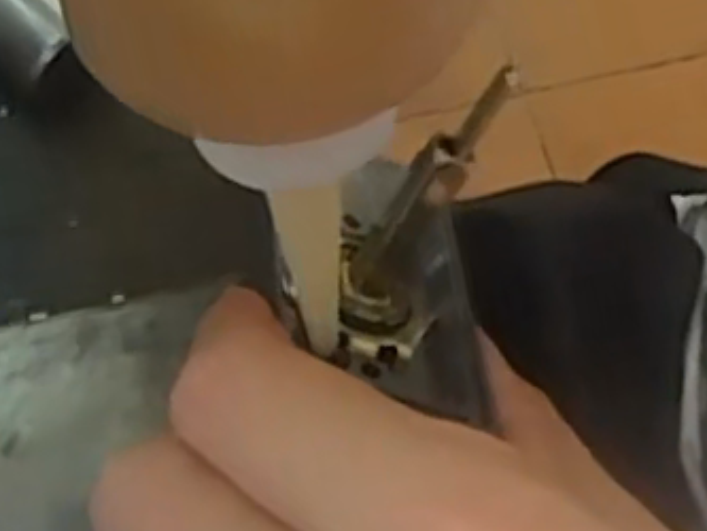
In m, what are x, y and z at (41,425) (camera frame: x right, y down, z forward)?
(-0.072, 0.037, 0.288)

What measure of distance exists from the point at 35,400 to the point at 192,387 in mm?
117

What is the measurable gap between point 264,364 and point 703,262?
12.45 inches

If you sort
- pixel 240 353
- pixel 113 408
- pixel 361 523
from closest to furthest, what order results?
pixel 361 523 < pixel 240 353 < pixel 113 408

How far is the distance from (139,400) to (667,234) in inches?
9.54

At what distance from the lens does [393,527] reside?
0.522 feet

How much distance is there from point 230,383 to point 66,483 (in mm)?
117

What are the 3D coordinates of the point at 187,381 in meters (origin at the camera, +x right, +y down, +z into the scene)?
(-0.025, 0.017, 0.187)

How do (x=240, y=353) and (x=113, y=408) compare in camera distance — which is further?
(x=113, y=408)

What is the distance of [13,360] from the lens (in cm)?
29.4

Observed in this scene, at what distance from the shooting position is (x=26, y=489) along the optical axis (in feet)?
0.93

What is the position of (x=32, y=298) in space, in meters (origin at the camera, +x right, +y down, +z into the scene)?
(-0.082, 0.008, 0.318)

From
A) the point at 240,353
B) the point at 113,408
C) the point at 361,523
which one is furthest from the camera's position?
the point at 113,408

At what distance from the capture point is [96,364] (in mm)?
295

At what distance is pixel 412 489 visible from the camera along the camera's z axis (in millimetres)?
161

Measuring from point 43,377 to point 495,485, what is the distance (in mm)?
159

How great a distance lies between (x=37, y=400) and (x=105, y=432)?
0.059 feet

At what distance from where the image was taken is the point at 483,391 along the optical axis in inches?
9.10

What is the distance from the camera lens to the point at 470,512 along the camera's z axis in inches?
6.18

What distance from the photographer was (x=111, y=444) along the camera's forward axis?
288 millimetres

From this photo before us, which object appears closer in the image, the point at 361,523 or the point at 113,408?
the point at 361,523

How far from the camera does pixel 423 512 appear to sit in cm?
15.8
